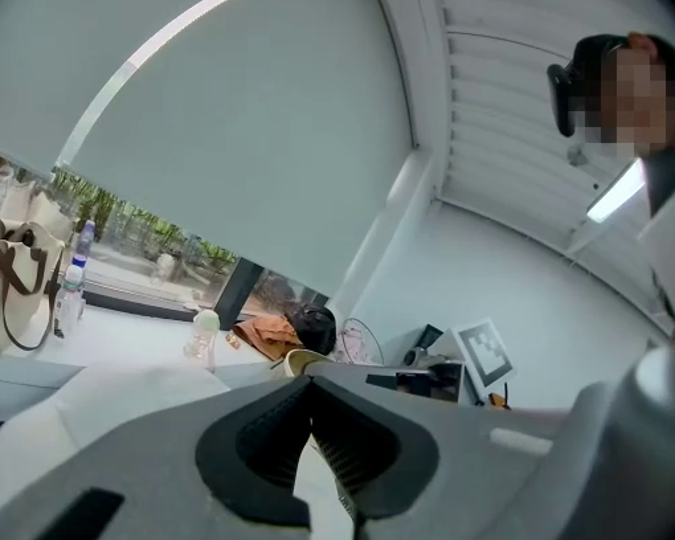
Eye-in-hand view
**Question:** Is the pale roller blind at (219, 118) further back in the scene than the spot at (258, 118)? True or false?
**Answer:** false

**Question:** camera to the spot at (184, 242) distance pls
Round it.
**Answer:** approx. 0.9 metres

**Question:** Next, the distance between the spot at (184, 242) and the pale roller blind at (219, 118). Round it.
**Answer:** approx. 0.7 metres

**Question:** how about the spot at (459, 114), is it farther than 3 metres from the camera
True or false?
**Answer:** false

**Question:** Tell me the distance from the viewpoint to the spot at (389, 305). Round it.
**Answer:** approx. 2.6 metres

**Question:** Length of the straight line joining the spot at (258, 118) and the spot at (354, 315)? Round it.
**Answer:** approx. 1.6 metres

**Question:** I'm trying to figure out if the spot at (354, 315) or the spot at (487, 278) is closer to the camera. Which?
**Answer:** the spot at (354, 315)

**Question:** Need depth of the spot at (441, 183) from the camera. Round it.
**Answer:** approx. 2.5 metres

